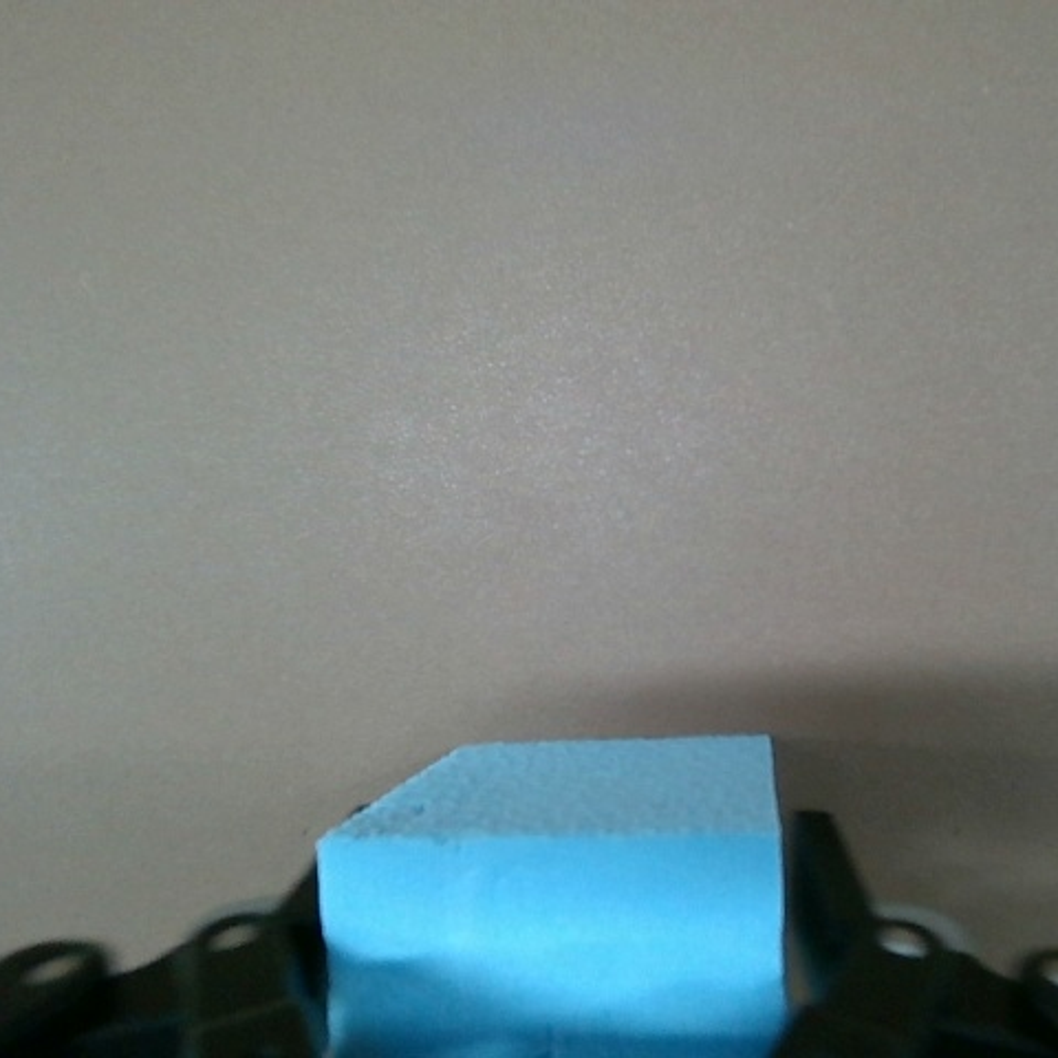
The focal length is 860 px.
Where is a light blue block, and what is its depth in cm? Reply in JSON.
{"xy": [543, 898], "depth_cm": 10.0}
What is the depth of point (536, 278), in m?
0.174
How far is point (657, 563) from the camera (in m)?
0.168
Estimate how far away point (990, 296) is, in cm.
16.4
